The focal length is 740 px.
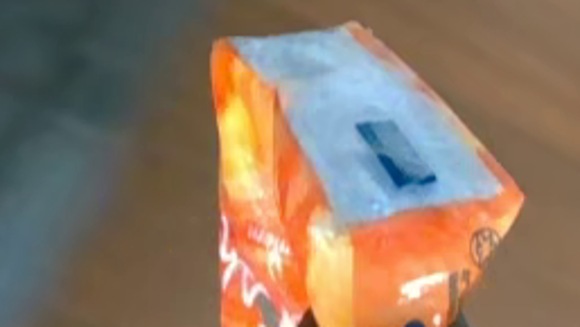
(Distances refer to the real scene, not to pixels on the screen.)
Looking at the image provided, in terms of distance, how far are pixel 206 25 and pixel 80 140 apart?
11.2 cm

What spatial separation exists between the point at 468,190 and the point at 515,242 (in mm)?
495

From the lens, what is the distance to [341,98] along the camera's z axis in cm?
9.6

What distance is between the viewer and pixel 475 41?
21.87 inches

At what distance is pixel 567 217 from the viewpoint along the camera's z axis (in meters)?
0.564

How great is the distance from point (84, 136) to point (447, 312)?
1.290ft

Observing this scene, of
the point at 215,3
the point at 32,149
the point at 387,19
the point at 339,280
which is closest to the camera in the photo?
the point at 339,280

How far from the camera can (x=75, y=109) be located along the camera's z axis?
0.439 metres

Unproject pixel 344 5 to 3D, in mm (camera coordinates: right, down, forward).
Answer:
(40, -115, 525)

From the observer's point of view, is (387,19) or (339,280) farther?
(387,19)

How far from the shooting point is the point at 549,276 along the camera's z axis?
0.553m

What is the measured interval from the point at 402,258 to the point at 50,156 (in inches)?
15.12

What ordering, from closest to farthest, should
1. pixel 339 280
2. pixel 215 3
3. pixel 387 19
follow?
pixel 339 280, pixel 215 3, pixel 387 19

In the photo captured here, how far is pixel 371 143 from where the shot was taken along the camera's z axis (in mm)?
88

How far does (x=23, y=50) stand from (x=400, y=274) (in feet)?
1.285

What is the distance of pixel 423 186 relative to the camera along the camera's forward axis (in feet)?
0.263

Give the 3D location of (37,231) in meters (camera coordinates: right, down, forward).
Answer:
(-0.137, 0.036, 0.432)

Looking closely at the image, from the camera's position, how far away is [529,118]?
1.846 ft

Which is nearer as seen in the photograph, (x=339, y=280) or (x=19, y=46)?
(x=339, y=280)

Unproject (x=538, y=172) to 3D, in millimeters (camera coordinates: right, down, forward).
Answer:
(195, 8, 560)

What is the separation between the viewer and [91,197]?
1.500 ft

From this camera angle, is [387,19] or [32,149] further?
[387,19]

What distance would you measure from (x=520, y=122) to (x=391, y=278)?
0.516 meters
